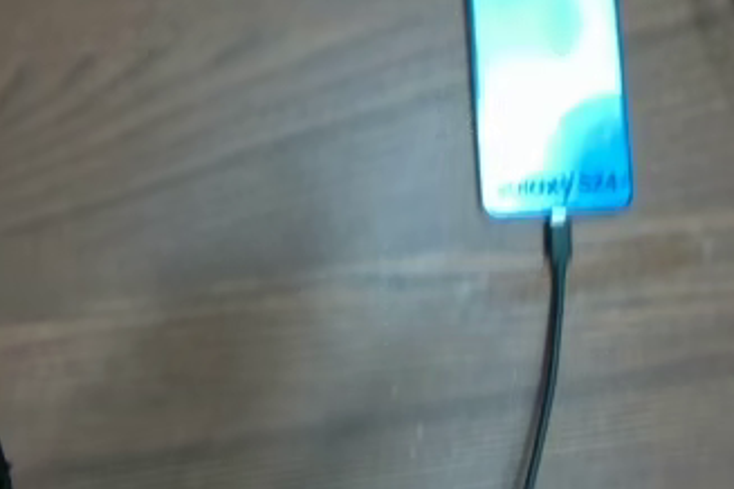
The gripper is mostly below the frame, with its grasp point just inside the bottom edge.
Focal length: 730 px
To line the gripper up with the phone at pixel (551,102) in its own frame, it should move 3.6 inches to the right and 1.4 inches down.
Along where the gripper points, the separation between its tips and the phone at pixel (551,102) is 11.0 inches.
